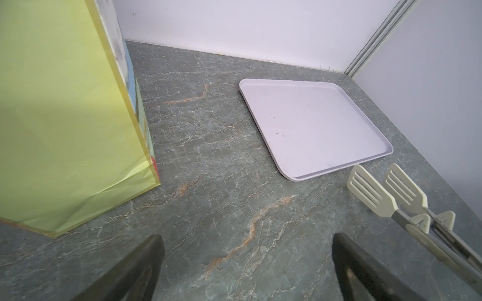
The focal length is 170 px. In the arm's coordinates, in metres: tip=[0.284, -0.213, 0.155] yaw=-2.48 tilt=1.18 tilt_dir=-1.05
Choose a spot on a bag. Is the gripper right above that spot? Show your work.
Bag: at (65, 117)
Where the gripper would land: (205, 273)
Offset right in the image ≈ -0.116 m
Offset up in the image ≈ 0.063 m
Image right, in the arm's axes = (cos(yaw), sin(yaw)) = (cos(-2.48), sin(-2.48)) = (-0.789, -0.614)
Image up, in the arm's axes = (-sin(yaw), cos(yaw)) = (0.614, -0.789)
Move = offset right × image right + offset up × image up = -0.116 × (-0.789, -0.614) + 0.063 × (0.614, -0.789) = (0.130, 0.022) m
Target = tip + move = (0.284, -0.213) + (0.130, 0.022) = (0.414, -0.191) m
Length of the move = √(0.130² + 0.022²) = 0.132 m
Lined up (within 0.02 m)? 0.132 ≥ 0.02, so no
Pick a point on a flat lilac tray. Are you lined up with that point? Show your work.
Flat lilac tray: at (312, 122)
Where the gripper would land: (205, 273)
Offset right in the image ≈ 0.226 m
Offset up in the image ≈ 0.295 m
Image right, in the arm's axes = (cos(yaw), sin(yaw)) = (cos(-2.48), sin(-2.48)) = (-0.789, -0.614)
Image up, in the arm's axes = (-sin(yaw), cos(yaw)) = (0.614, -0.789)
Move = offset right × image right + offset up × image up = 0.226 × (-0.789, -0.614) + 0.295 × (0.614, -0.789) = (0.003, -0.372) m
Target = tip + move = (0.284, -0.213) + (0.003, -0.372) = (0.287, -0.585) m
Length of the move = √(0.003² + (-0.372)²) = 0.372 m
Lined up (within 0.02 m)? 0.372 ≥ 0.02, so no
